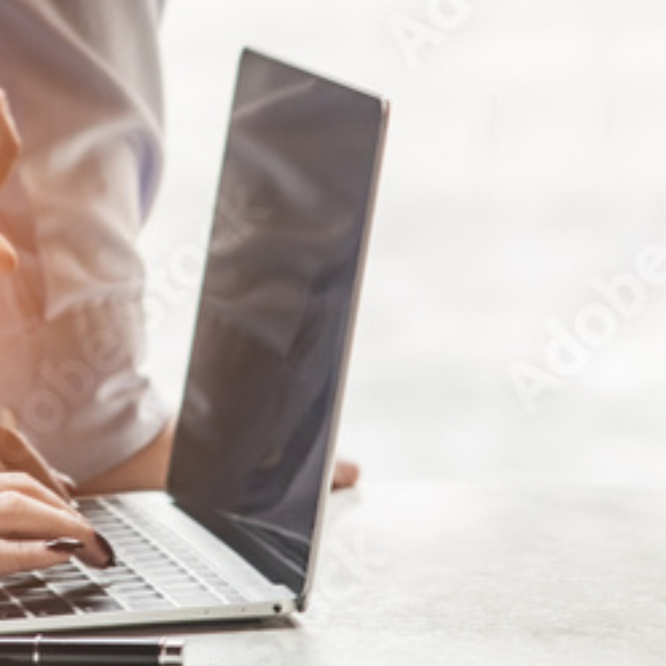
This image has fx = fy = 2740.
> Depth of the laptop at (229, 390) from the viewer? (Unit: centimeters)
107.5
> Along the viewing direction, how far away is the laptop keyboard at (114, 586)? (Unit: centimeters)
96.9
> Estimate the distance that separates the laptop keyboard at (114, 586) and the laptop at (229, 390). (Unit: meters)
0.133
